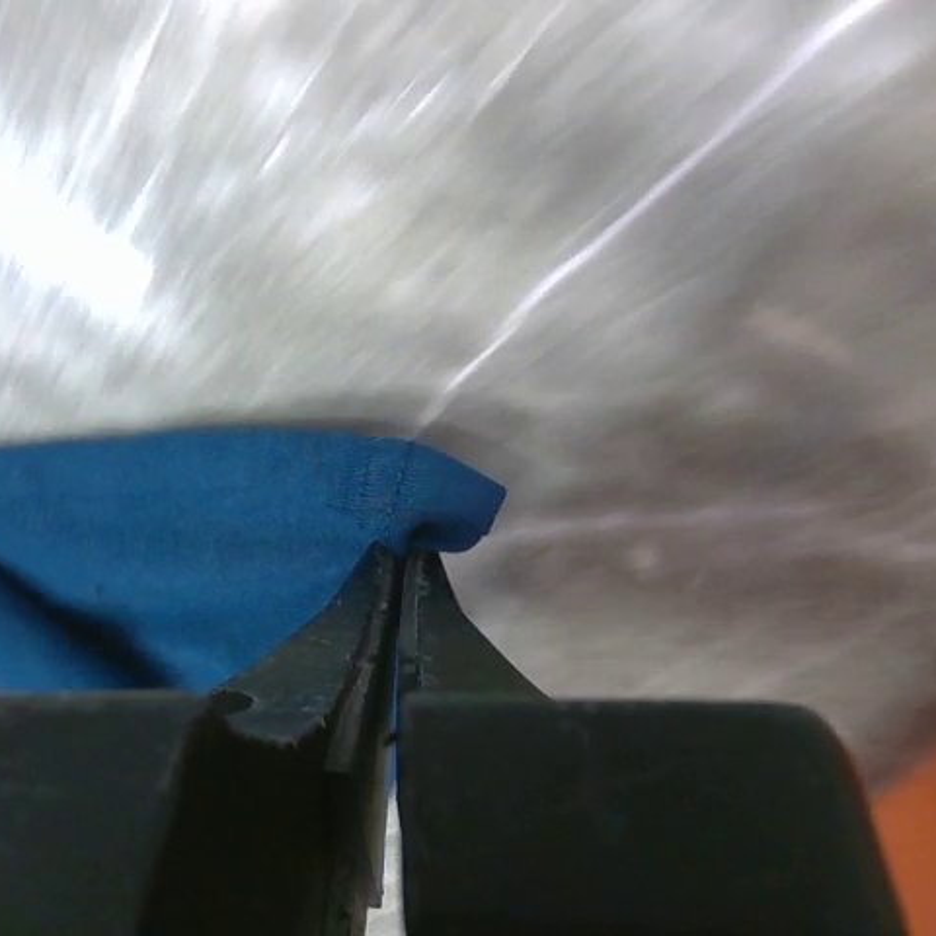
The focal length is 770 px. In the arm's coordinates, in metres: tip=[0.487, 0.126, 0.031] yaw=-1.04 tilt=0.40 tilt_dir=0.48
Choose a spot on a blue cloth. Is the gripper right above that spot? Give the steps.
Blue cloth: pixel (149, 560)
Spot straight below the gripper: (404, 539)
Gap right in the picture ≈ -0.056 m
Gap up in the picture ≈ -0.009 m
Picture right, in the arm's axes = (cos(yaw), sin(yaw)) = (cos(-1.04), sin(-1.04)) = (0.506, -0.862)
Picture up, in the arm's axes = (-sin(yaw), cos(yaw)) = (0.862, 0.506)
Move = gap right * picture right + gap up * picture up = -0.056 * (0.506, -0.862) + (-0.009) * (0.862, 0.506) = (-0.036, 0.044) m
Goal = tip + move = (0.487, 0.126) + (-0.036, 0.044) = (0.451, 0.170) m
Length of the move = sqrt((-0.036)^2 + 0.044^2) = 0.057 m
Lined up (within 0.02 m)? 0.057 >= 0.02, so no
